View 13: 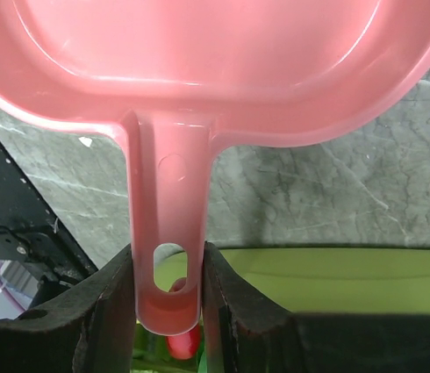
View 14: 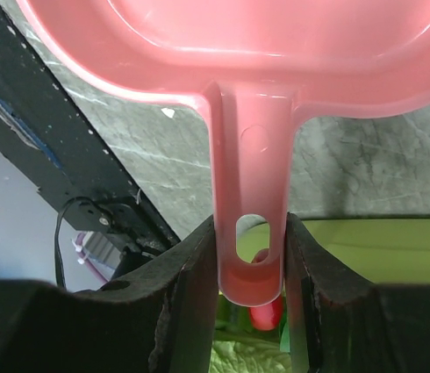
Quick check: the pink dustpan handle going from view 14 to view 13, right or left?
Left
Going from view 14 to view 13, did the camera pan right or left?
Right
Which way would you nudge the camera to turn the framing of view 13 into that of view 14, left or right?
Left
